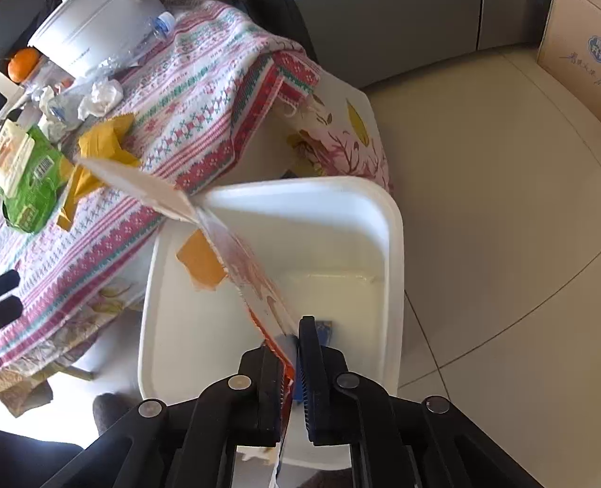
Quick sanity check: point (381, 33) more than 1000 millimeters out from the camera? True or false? False.
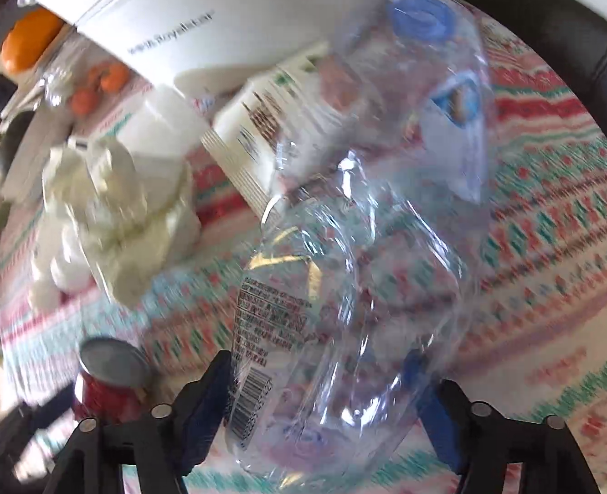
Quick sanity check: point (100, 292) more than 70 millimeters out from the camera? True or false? True.
